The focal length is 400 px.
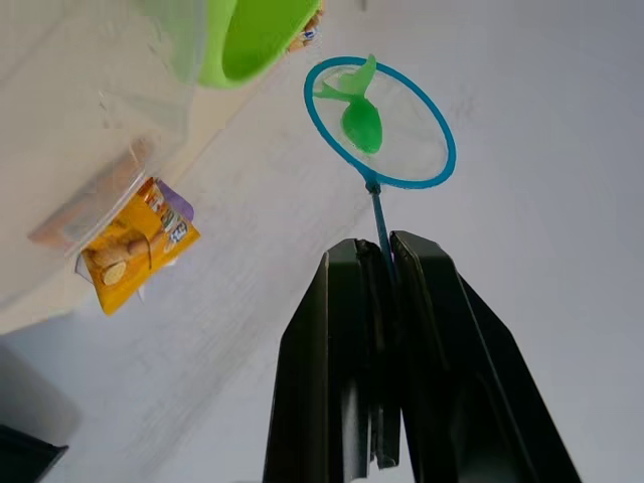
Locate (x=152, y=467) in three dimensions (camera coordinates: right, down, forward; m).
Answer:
(-0.297, 0.403, 0.680)

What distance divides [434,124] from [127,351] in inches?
25.63

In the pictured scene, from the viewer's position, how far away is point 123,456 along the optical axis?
2.197 feet

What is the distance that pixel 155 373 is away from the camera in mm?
666

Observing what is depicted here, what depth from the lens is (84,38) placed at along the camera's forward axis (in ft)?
0.648

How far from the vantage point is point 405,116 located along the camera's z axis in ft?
0.616

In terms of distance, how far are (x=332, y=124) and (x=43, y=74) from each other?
0.152m

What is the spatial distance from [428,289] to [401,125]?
0.445ft

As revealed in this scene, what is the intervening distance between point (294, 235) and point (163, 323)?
0.266 m

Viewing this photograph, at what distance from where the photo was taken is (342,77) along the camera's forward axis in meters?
0.180

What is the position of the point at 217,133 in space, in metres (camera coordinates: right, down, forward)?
(-0.161, -0.162, 0.610)

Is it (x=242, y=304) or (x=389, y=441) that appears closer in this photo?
(x=389, y=441)

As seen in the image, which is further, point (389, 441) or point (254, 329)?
point (254, 329)

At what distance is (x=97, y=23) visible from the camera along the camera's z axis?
19.6 cm

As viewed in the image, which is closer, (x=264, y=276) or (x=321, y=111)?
(x=321, y=111)

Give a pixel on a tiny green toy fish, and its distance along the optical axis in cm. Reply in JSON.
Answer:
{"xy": [359, 123], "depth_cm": 17.5}

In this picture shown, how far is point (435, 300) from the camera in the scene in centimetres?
6.6

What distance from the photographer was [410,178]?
7.10 inches
